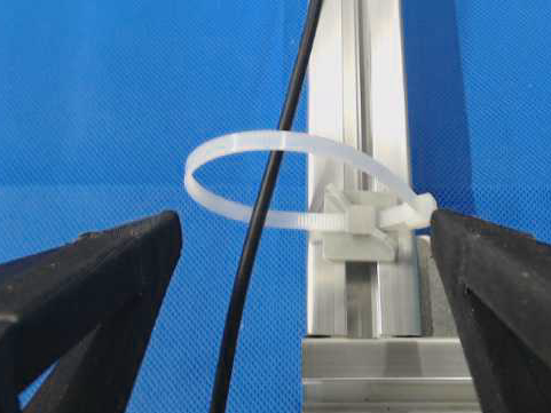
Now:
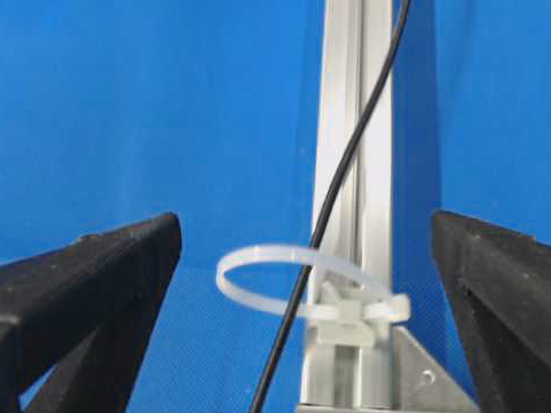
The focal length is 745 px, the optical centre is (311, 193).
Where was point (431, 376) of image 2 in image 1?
hidden
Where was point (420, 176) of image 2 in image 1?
[437, 59]
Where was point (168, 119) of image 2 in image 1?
[129, 11]
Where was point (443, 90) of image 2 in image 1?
out of view
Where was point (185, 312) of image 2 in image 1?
hidden
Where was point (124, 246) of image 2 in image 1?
on the gripper
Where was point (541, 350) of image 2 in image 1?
on the gripper
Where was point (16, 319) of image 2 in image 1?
on the gripper
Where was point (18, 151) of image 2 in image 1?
out of view
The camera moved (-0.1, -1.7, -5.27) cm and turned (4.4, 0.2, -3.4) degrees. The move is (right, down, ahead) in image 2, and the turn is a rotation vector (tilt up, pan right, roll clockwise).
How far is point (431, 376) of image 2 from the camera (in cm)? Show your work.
Match in image 1: hidden, so can't triangulate
Depth ~ 24.7 cm
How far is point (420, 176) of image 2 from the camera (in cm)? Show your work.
Match in image 1: (437, 59)
Lens distortion: small
Without the rotation = (437, 59) rotated by (-4.4, -0.2, 3.4) degrees = (439, 125)
Disparity in y = 125 - 176 = -51 px
Pixels from centre = 125 - 193 = -68 px
Depth = (focal length * move down - pixels from centre * move ahead) / disparity = (745 * (-1.7) - (-68) * (-5.27)) / (-51) = (-1266.5 - 358.36) / (-51) = -1624.86 / (-51) = 31.9 cm
